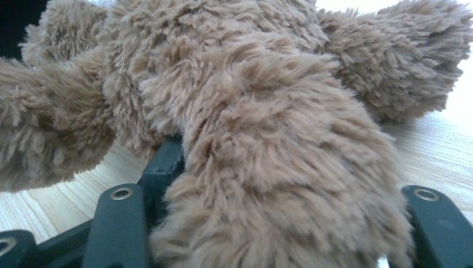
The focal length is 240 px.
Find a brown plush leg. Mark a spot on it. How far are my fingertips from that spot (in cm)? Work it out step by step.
Where the fingertips would meet: at (255, 148), depth ≈ 11.2 cm
Brown plush leg: at (56, 135), depth ≈ 10.2 cm
Forward = object depth - fingertip depth = 10.2 - 11.2 = -1.0 cm
Right of the fingertips ≈ -8.5 cm
Down from the fingertips ≈ -0.6 cm
Distance = √(forward² + right² + down²) = √((-1.0)² + (-8.5)² + (-0.6)²) = 8.6 cm
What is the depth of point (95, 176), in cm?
20.0
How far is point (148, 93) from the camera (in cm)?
8.6
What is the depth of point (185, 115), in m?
0.076
